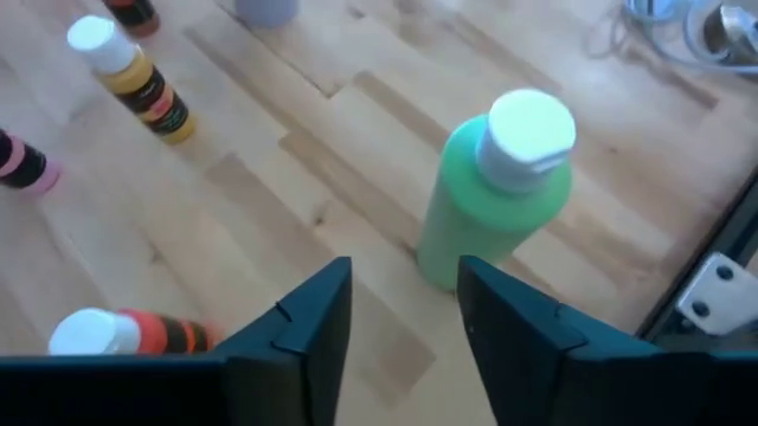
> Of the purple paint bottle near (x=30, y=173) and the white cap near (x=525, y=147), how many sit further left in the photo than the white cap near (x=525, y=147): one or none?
one
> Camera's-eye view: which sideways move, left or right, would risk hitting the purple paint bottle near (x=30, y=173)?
left
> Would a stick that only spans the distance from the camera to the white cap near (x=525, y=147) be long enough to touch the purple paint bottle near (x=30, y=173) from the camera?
no
